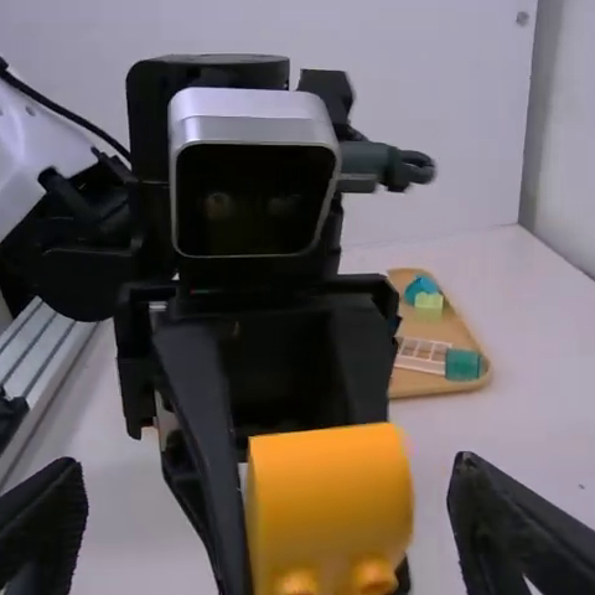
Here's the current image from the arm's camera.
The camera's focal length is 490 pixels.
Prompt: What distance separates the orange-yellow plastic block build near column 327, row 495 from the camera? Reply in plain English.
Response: It's roughly 9.2 centimetres from the lens.

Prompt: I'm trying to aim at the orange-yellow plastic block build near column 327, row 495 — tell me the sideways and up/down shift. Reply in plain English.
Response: 1.2 centimetres right and 0.0 centimetres down in the tool frame.

